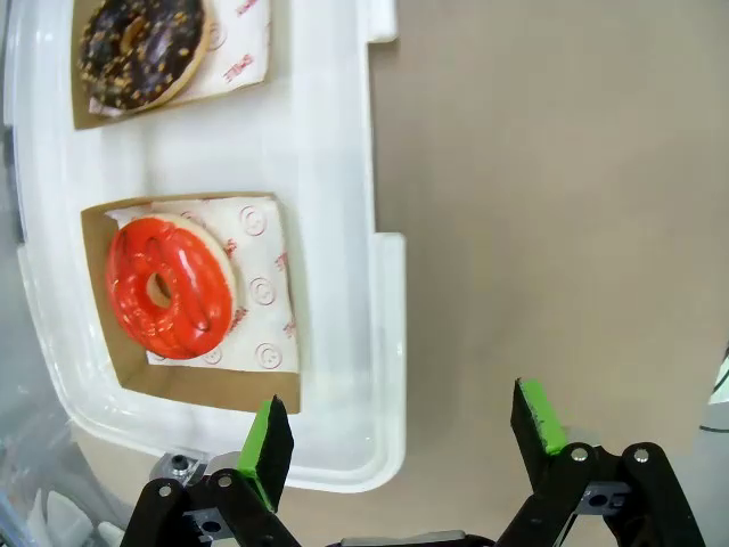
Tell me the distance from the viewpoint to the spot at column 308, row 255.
The camera is 24 centimeters from the spot at column 308, row 255.
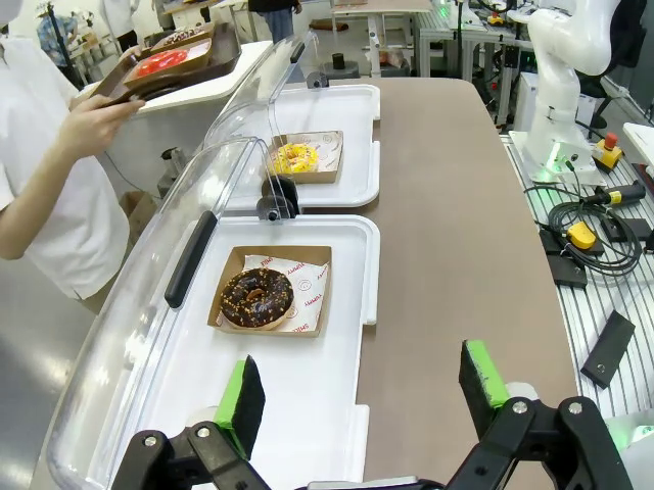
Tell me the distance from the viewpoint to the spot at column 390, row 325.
The camera is 44 centimeters from the spot at column 390, row 325.
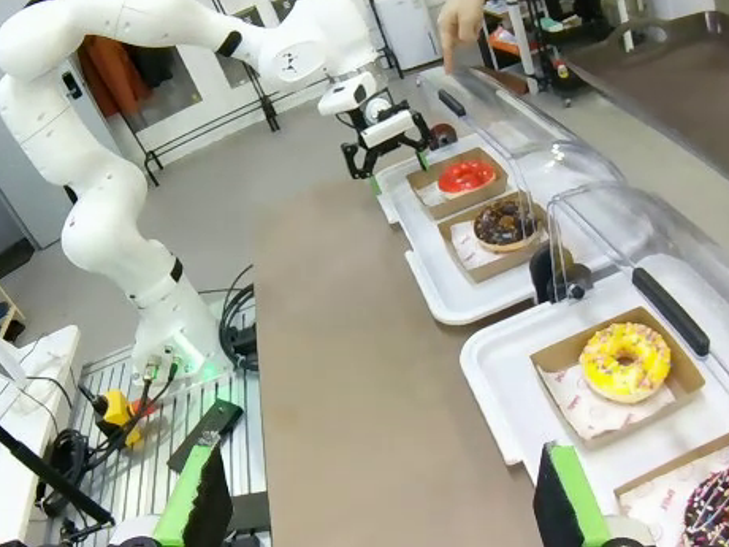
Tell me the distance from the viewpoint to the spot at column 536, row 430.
The camera is 55 centimeters from the spot at column 536, row 430.
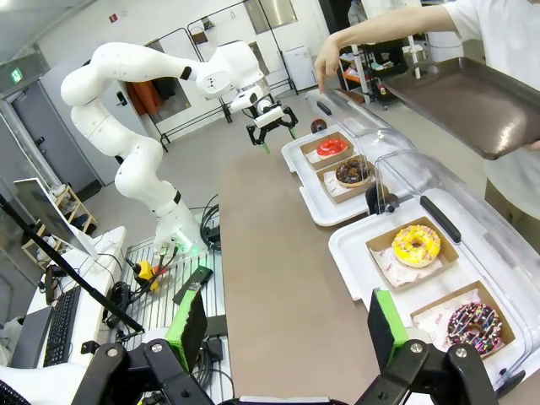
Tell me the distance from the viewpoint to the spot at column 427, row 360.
The camera is 9 centimeters from the spot at column 427, row 360.
